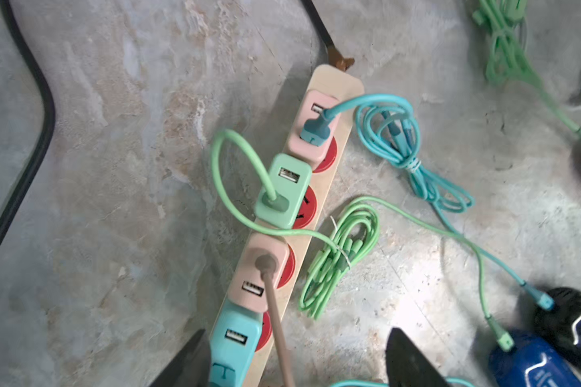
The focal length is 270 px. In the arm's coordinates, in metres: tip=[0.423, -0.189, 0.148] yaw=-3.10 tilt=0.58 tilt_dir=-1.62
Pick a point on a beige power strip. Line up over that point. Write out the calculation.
Beige power strip: pixel (331, 82)
Going straight down, the gripper lands at: (290, 274)
Gap right in the picture ≈ 0.035 m
Gap up in the picture ≈ 0.143 m
Picture right, in the arm's axes = (cos(yaw), sin(yaw)) = (cos(-3.10), sin(-3.10)) = (-0.999, -0.042)
Picture up, in the arm's axes = (-sin(yaw), cos(yaw)) = (0.042, -0.999)
Move = gap right × picture right + gap up × picture up = 0.035 × (-0.999, -0.042) + 0.143 × (0.042, -0.999) = (-0.029, -0.144) m
New position = tip + move = (0.423, -0.189) + (-0.029, -0.144) = (0.394, -0.333) m
Distance to move = √((-0.029)² + (-0.144)²) = 0.147 m
Lined up already (within 0.02 m)? 0.147 ≥ 0.02, so no
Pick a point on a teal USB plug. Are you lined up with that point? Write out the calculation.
Teal USB plug: pixel (288, 172)
Going straight down, the gripper lands at: (290, 274)
Gap right in the picture ≈ -0.002 m
Gap up in the picture ≈ 0.065 m
Picture right, in the arm's axes = (cos(yaw), sin(yaw)) = (cos(-3.10), sin(-3.10)) = (-0.999, -0.042)
Picture up, in the arm's axes = (-sin(yaw), cos(yaw)) = (0.042, -0.999)
Move = gap right × picture right + gap up × picture up = -0.002 × (-0.999, -0.042) + 0.065 × (0.042, -0.999) = (0.005, -0.065) m
New position = tip + move = (0.423, -0.189) + (0.005, -0.065) = (0.428, -0.254) m
Distance to move = √(0.005² + (-0.065)²) = 0.065 m
Lined up (within 0.02 m)? 0.065 ≥ 0.02, so no
